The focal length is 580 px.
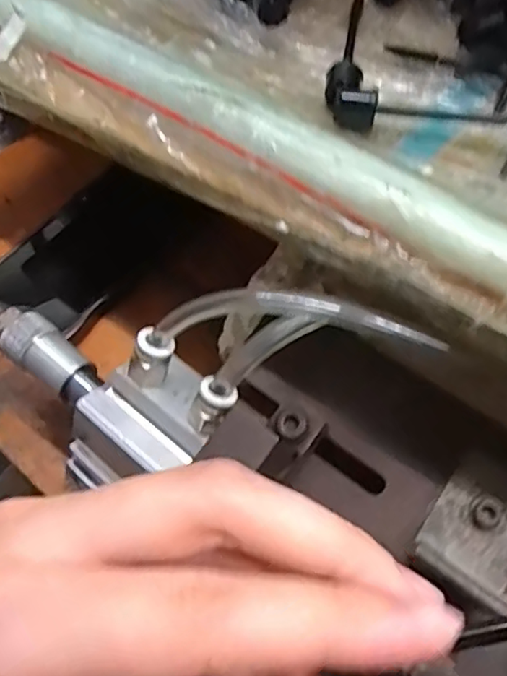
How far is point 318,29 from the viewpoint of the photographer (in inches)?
10.73

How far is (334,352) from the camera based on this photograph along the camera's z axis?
0.840 ft

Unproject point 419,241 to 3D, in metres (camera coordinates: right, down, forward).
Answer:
(0.053, -0.031, 0.186)

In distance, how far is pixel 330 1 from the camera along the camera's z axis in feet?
0.92

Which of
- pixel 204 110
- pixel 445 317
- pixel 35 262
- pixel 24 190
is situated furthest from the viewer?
pixel 35 262

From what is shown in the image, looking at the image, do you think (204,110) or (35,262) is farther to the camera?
(35,262)

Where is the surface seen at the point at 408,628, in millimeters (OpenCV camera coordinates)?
(28, 52, 108)

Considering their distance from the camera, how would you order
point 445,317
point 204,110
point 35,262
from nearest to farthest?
point 445,317
point 204,110
point 35,262

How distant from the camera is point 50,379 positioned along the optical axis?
251mm

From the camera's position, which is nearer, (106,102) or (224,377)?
(224,377)

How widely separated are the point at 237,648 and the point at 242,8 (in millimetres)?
261

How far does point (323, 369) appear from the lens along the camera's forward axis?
25.7 centimetres

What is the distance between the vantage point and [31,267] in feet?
1.68

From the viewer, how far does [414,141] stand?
226 mm

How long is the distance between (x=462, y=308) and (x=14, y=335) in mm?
188

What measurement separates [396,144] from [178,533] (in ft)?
0.57

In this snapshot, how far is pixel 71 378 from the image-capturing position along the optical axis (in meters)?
0.25

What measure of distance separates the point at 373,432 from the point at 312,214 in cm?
10.3

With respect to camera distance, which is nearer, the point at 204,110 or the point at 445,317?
the point at 445,317

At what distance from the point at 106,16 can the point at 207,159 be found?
11.3cm

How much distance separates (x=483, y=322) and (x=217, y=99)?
0.13 m

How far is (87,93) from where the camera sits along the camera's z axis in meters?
0.25

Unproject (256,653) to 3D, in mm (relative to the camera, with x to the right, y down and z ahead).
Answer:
(0, 55, 105)
